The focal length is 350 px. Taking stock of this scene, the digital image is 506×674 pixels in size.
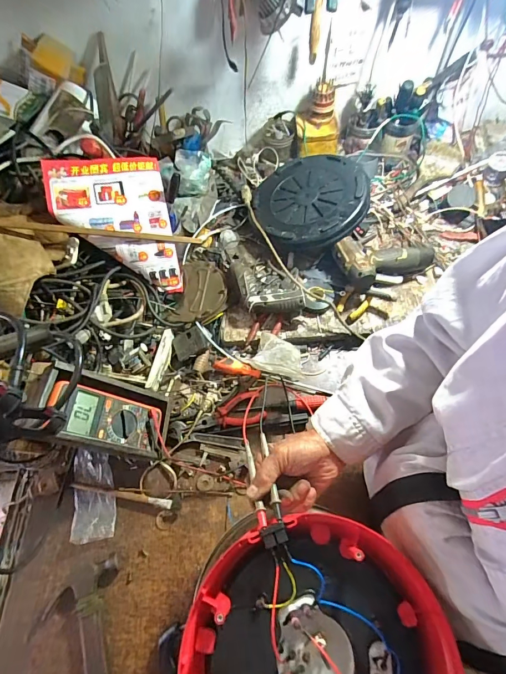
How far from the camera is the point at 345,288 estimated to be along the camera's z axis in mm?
691

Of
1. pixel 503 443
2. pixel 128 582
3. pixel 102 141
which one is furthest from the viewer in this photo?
pixel 102 141

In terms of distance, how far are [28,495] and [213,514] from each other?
11.77 inches

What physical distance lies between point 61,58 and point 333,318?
74.4 centimetres

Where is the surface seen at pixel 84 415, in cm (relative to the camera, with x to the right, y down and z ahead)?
(-24.5, 11.4, 51.4)

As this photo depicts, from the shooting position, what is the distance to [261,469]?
16.60 inches

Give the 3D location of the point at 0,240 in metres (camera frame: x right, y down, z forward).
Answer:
(-0.421, -0.162, 0.591)

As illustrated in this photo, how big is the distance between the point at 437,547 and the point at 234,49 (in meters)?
0.86

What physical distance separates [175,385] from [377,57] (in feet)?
2.54

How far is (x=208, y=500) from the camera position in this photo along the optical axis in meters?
0.57

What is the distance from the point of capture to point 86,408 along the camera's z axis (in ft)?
1.71

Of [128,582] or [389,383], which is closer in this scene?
[389,383]

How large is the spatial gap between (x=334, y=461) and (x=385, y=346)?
0.16 metres

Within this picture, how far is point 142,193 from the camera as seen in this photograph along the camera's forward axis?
668mm

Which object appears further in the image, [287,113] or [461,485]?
[287,113]

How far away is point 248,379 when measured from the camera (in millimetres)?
648

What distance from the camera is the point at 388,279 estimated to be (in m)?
0.68

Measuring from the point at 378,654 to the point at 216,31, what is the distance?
1.01 metres

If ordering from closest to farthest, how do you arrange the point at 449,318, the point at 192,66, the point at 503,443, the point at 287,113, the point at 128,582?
the point at 503,443 → the point at 449,318 → the point at 128,582 → the point at 192,66 → the point at 287,113

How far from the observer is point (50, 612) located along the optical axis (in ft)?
1.64

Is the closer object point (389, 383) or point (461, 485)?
point (461, 485)

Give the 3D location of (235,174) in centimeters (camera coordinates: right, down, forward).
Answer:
(-4.4, -40.8, 88.9)

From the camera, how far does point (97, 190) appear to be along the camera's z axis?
0.65 metres
